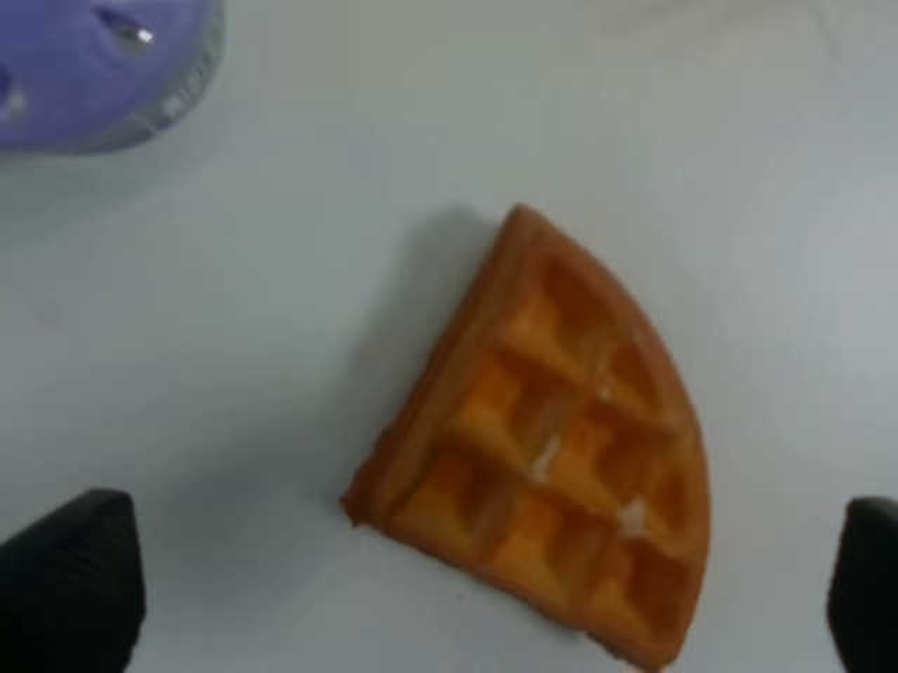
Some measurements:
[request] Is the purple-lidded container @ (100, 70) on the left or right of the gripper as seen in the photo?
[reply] Left
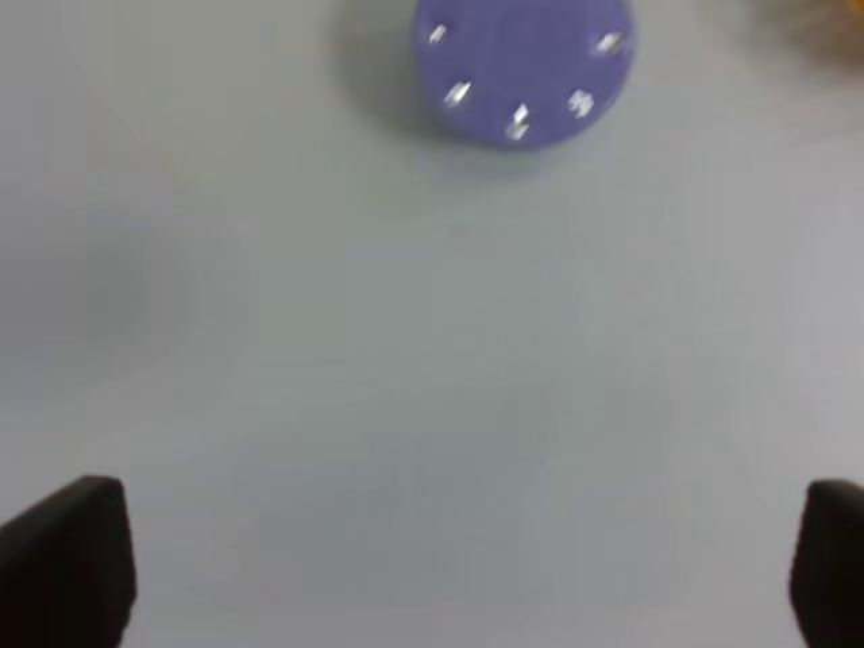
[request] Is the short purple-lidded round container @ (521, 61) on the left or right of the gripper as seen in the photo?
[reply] Right
